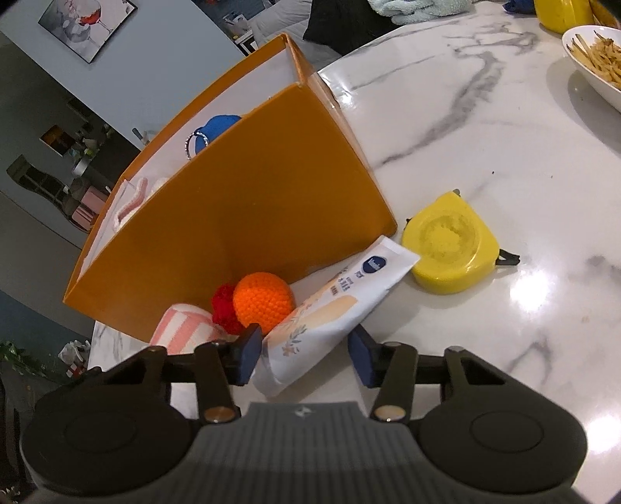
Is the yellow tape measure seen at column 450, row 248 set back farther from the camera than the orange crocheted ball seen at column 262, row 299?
No.

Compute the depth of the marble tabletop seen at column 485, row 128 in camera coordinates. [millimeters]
~180 mm.

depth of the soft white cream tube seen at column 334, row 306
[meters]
~0.130 m.

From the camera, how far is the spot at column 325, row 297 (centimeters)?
~13.9 cm.

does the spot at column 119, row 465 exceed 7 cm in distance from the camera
No.

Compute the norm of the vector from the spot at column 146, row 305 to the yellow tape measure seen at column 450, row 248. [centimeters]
~23.1 cm.

